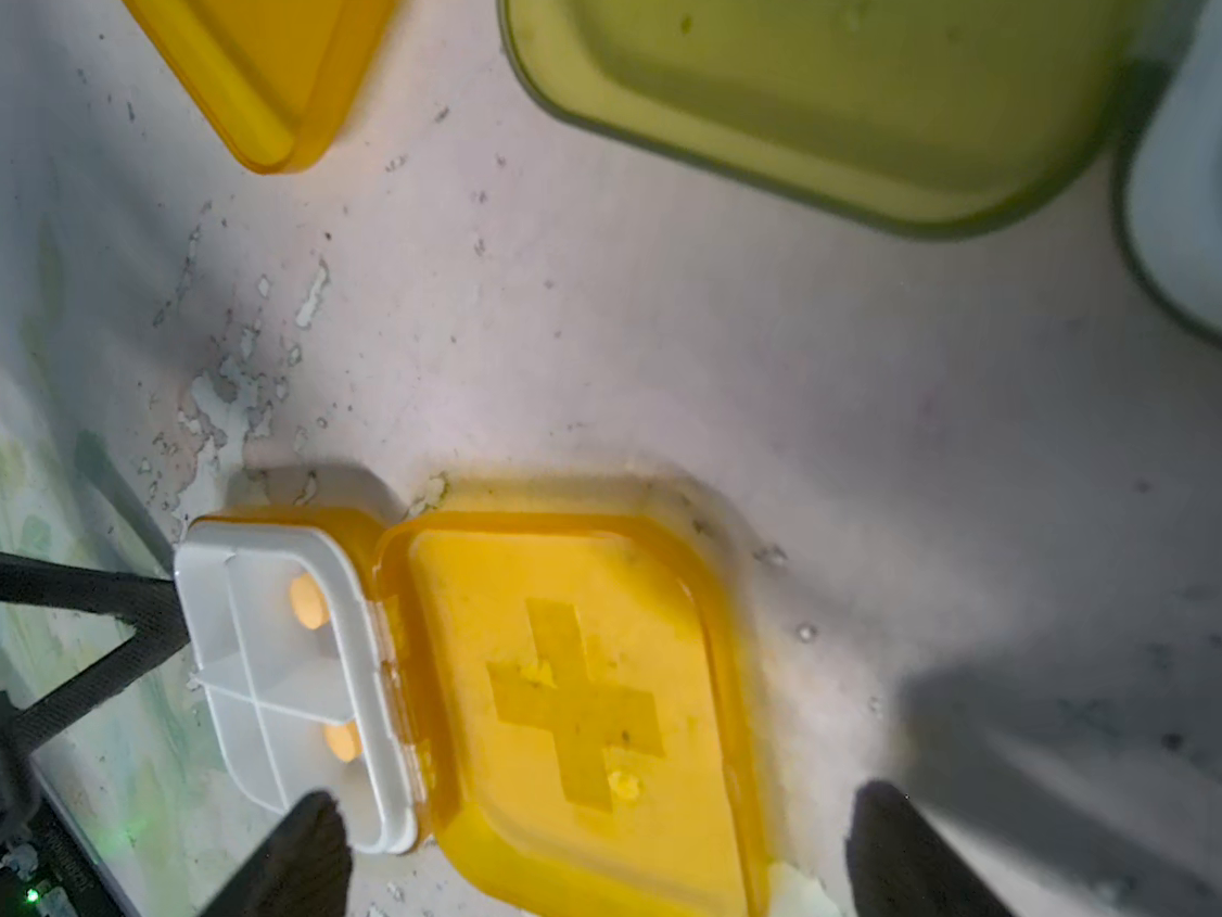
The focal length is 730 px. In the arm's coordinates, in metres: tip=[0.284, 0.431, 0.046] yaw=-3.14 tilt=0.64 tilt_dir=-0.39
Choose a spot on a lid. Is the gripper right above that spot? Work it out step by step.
Lid: pixel (587, 716)
Going straight down, the gripper lands at: (679, 696)
Gap right in the image ~ -0.018 m
Gap up in the image ~ -0.011 m
Image right, in the arm's axes = (cos(yaw), sin(yaw)) = (cos(-3.14), sin(-3.14)) = (-1.000, -0.002)
Image up, in the arm's axes = (-sin(yaw), cos(yaw)) = (0.002, -1.000)
Move = gap right * image right + gap up * image up = -0.018 * (-1.000, -0.002) + (-0.011) * (0.002, -1.000) = (0.018, 0.011) m
Target = tip + move = (0.284, 0.431) + (0.018, 0.011) = (0.302, 0.442) m
Distance to move = sqrt(0.018**2 + 0.011**2) = 0.021 m
Lined up (within 0.02 m)? 0.021 >= 0.02, so no
